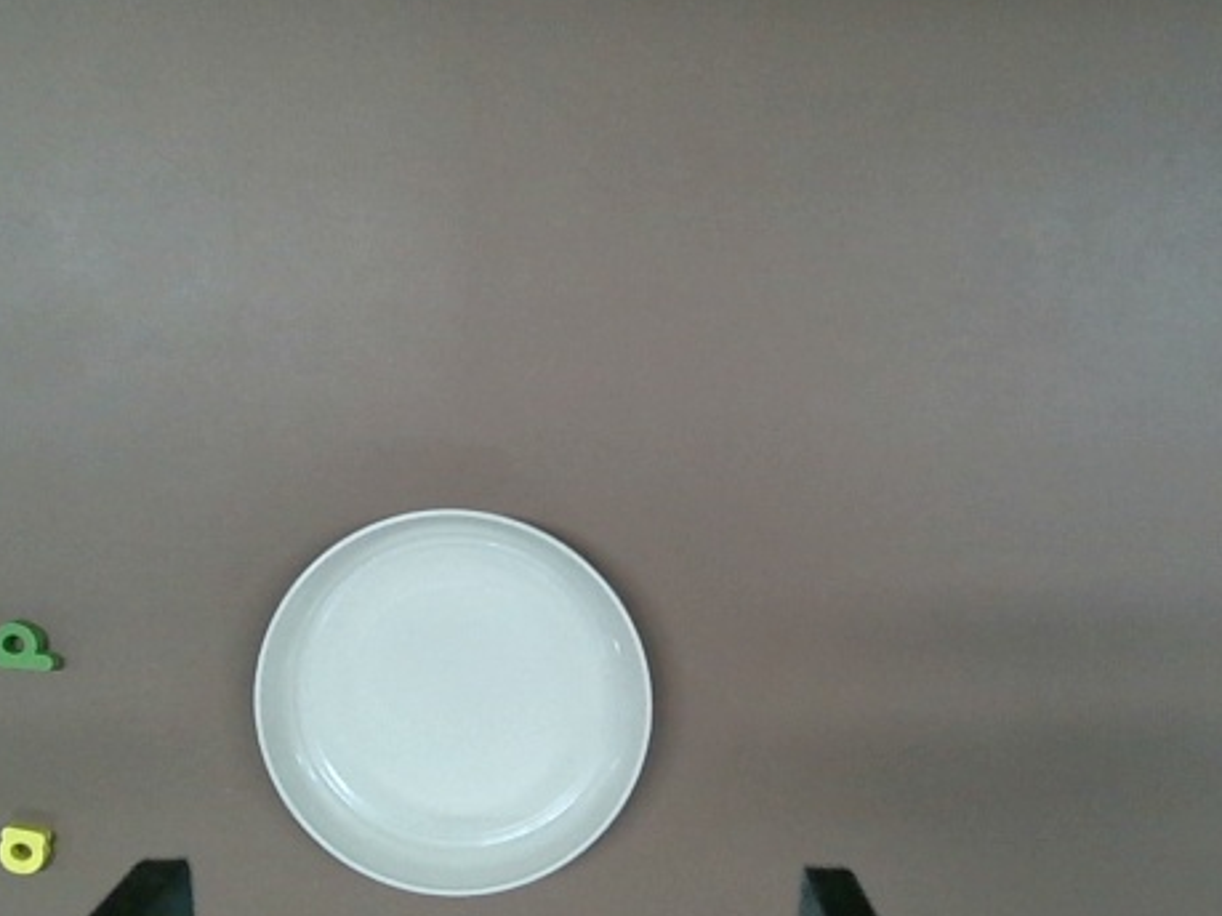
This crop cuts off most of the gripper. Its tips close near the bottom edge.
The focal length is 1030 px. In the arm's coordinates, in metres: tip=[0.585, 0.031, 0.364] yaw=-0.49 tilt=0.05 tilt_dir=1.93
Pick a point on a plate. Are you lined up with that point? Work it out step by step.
Plate: pixel (451, 685)
Spot straight below the gripper: (571, 576)
Offset right in the image ≈ -0.064 m
Offset up in the image ≈ -0.058 m
Image right, in the arm's axes = (cos(yaw), sin(yaw)) = (cos(-0.49), sin(-0.49)) = (0.882, -0.471)
Image up, in the arm's axes = (-sin(yaw), cos(yaw)) = (0.471, 0.882)
Move = offset right * image right + offset up * image up = -0.064 * (0.882, -0.471) + (-0.058) * (0.471, 0.882) = (-0.084, -0.021) m
Goal = tip + move = (0.585, 0.031) + (-0.084, -0.021) = (0.501, 0.010) m
Distance to move = sqrt((-0.084)^2 + (-0.021)^2) = 0.087 m
Lined up (within 0.02 m)? 0.087 >= 0.02, so no
